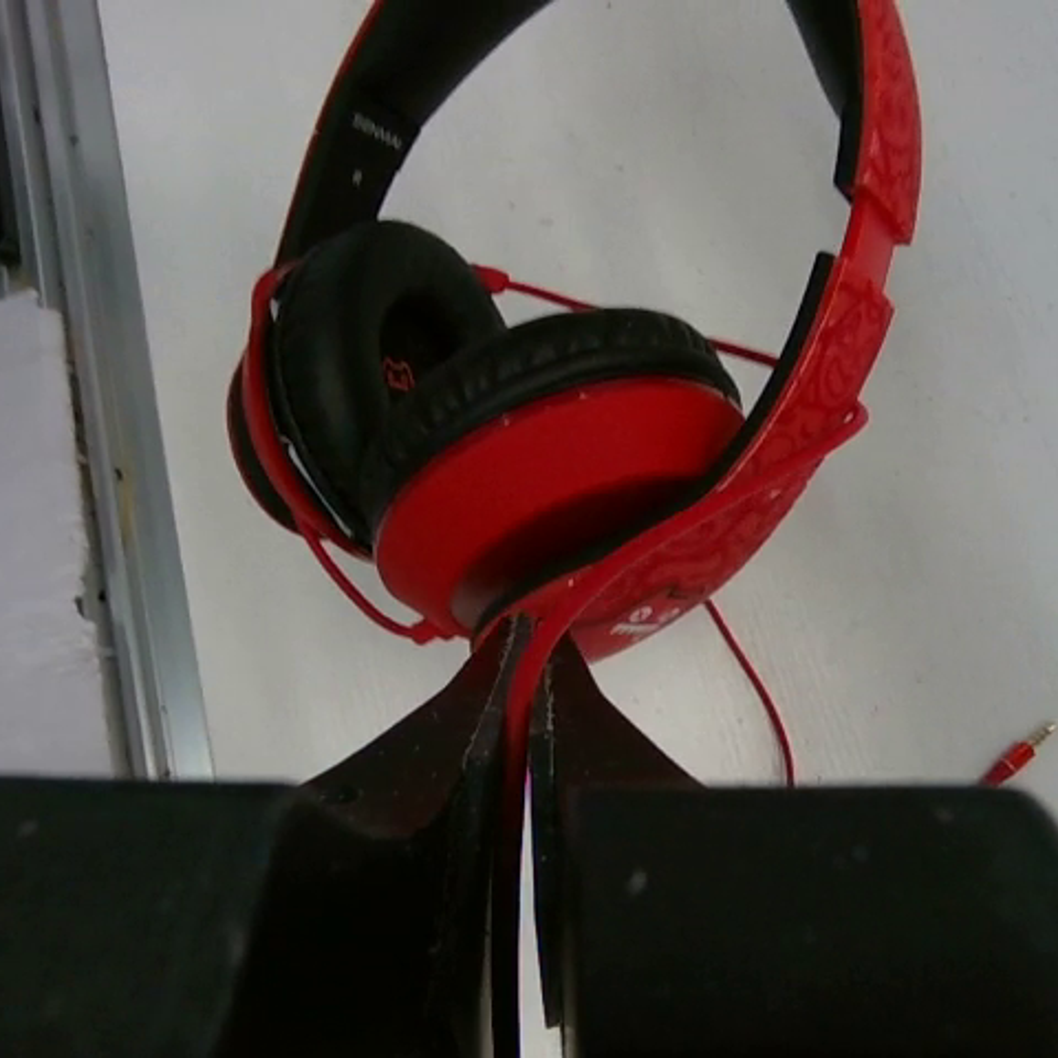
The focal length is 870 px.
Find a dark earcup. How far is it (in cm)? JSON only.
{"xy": [552, 353], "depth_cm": 16.2}
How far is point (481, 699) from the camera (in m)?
0.104
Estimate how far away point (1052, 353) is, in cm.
37.5
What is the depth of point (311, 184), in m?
0.237
